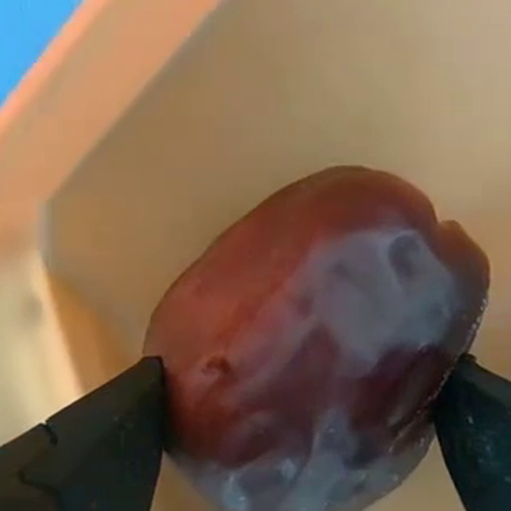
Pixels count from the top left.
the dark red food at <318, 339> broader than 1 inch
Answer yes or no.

yes

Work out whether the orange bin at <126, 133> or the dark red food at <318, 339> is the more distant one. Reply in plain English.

The orange bin.

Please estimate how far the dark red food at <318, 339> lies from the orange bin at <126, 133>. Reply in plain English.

~3 inches

